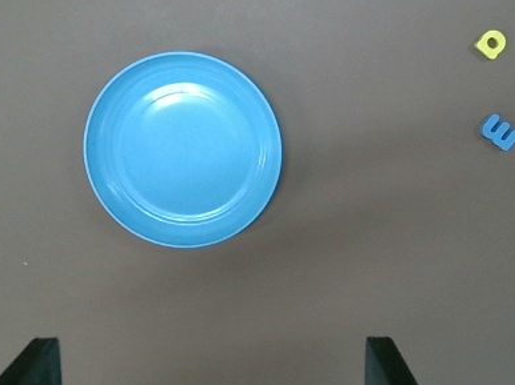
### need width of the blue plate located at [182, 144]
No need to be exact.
Somewhere near 196 millimetres.

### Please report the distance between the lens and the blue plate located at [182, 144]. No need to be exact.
The blue plate located at [182, 144] sits about 530 millimetres away.

